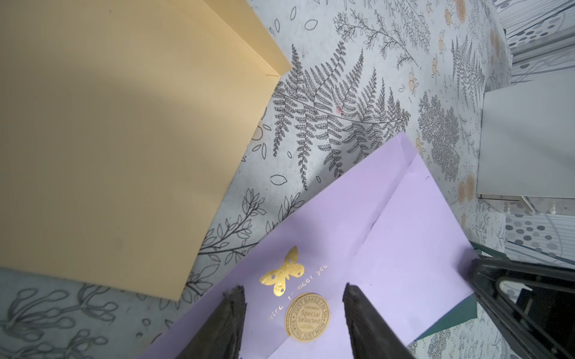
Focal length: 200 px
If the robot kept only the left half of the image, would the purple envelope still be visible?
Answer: no
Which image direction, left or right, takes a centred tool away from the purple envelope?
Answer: left
